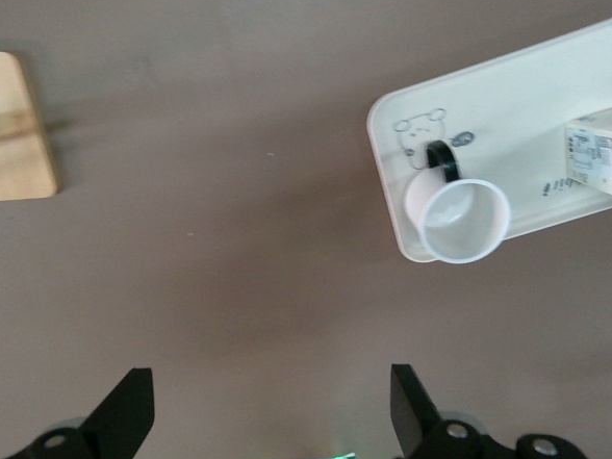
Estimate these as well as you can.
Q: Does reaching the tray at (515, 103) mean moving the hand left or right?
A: Right, judging by the image.
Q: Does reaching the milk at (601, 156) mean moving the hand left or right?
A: Right, judging by the image.
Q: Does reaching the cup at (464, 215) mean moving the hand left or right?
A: Right, judging by the image.
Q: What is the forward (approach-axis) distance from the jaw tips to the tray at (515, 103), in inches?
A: Approximately 11.9 inches.
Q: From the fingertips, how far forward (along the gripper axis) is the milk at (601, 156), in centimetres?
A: 26.7 centimetres more.
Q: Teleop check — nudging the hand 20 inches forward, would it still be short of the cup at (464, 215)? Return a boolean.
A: false
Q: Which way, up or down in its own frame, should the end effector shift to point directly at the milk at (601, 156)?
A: The gripper should go up.
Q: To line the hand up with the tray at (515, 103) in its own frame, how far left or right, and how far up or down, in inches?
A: Go 9.9 inches to the right and 6.7 inches up.
